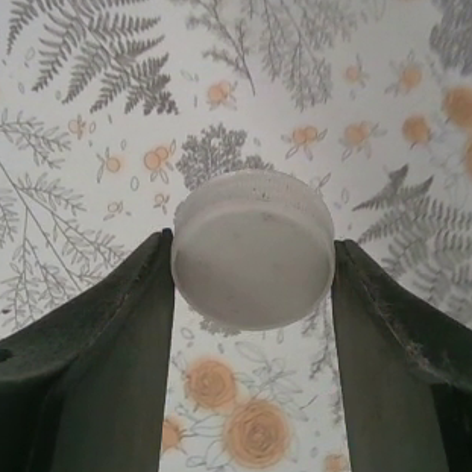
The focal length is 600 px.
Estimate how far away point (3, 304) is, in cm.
35.0
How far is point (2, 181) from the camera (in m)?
0.360
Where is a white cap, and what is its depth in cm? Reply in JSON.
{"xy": [252, 245], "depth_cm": 14.0}
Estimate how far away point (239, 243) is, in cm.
14.0
